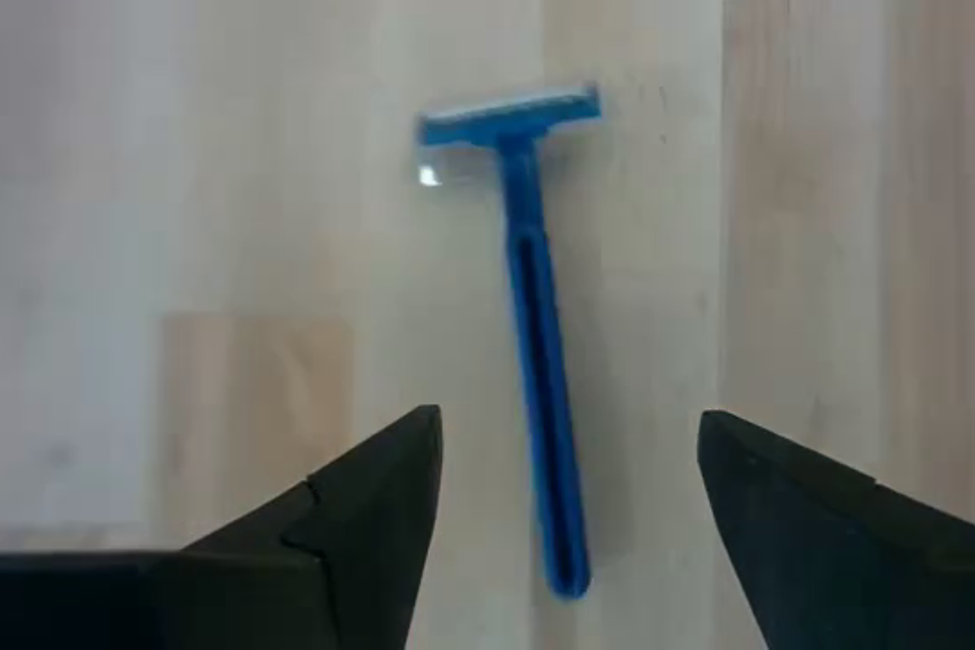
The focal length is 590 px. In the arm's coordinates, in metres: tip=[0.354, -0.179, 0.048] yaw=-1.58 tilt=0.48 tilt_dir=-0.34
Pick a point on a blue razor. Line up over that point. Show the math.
Blue razor: at (533, 325)
Going straight down, the gripper lands at: (542, 424)
Error right in the picture ~ -0.002 m
Error up in the picture ~ 0.023 m
Picture right, in the arm's axes = (cos(yaw), sin(yaw)) = (cos(-1.58), sin(-1.58)) = (-0.009, -1.000)
Picture up, in the arm's axes = (-sin(yaw), cos(yaw)) = (1.000, -0.009)
Move = error right * picture right + error up * picture up = -0.002 * (-0.009, -1.000) + 0.023 * (1.000, -0.009) = (0.023, 0.002) m
New position = tip + move = (0.354, -0.179) + (0.023, 0.002) = (0.377, -0.177) m
Length of the move = sqrt(0.023**2 + 0.002**2) = 0.023 m
Lined up before the move (within 0.02 m)? 0.023 >= 0.02, so no
